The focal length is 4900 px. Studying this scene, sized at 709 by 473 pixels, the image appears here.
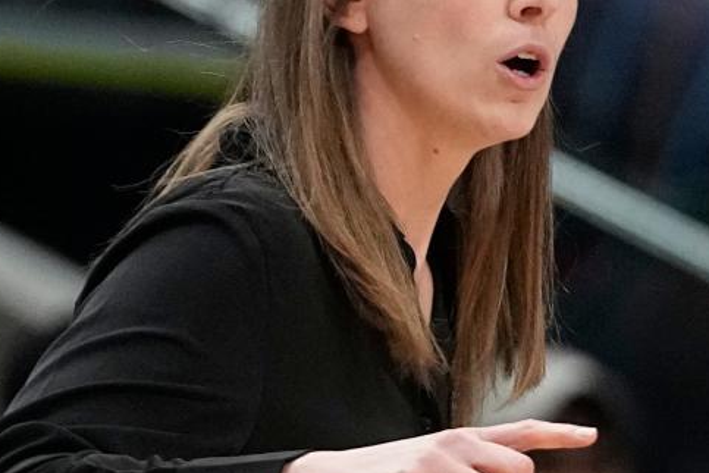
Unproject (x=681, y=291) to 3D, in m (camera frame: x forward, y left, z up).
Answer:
(10.34, -0.69, -0.12)

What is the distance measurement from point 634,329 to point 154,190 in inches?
256

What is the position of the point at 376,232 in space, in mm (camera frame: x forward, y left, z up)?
(3793, -17, 3)

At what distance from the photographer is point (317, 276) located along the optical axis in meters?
3.67

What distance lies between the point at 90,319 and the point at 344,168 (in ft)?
1.40

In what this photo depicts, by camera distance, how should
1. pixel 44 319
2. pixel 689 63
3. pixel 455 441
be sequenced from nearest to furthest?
pixel 455 441 < pixel 44 319 < pixel 689 63

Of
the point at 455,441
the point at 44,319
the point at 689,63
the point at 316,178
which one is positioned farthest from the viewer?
the point at 689,63

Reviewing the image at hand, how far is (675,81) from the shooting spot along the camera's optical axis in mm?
11824

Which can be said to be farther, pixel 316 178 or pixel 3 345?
pixel 3 345

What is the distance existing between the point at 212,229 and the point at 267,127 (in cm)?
34

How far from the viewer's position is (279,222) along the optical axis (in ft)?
11.9

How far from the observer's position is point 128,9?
10380 millimetres

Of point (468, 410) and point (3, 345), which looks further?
point (3, 345)

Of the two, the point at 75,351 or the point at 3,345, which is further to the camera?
the point at 3,345

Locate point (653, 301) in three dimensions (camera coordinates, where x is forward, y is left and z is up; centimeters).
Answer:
(1031, -63, -14)

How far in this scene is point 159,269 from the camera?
344 centimetres

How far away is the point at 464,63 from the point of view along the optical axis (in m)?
3.81

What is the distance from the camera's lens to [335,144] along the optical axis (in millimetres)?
3809

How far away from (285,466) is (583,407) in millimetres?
4924

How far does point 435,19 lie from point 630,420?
17.0 ft

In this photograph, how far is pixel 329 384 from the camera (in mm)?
3679

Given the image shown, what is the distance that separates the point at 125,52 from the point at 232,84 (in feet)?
20.5

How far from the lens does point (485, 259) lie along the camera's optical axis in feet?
14.0
